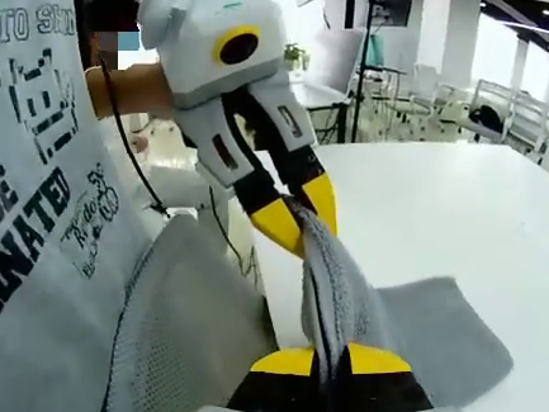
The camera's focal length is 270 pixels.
Compute the depth difference, the spot at pixel x=435, y=127 minus the spot at pixel x=502, y=90. (Unit: m)
About 1.36m
How far is the spot at pixel x=517, y=94 to the spot at pixel x=448, y=268? (Unit: m)
About 3.00m
I need the actual distance from the spot at pixel x=435, y=127 to the spot at pixel x=184, y=393, not the on-screen one. (Unit: m)
About 4.18m
Estimate, in the real 3D scene, the distance from the spot at pixel x=502, y=90 to the spot at pixel x=207, y=164. (Unit: m)
About 3.33m
Tell me how far into the scene the spot at pixel x=448, y=268 sits, measured from the camera. (Unit: m)
About 0.36m
From this vantage point, how far off is the spot at pixel x=184, y=393? (Unit: m)
About 0.17m
Tell me the distance between the camera and the spot at pixel x=517, y=94. (Unit: m)
About 1.80m
Report the depth value at the spot at pixel x=443, y=29. (Unit: m)
About 2.94m
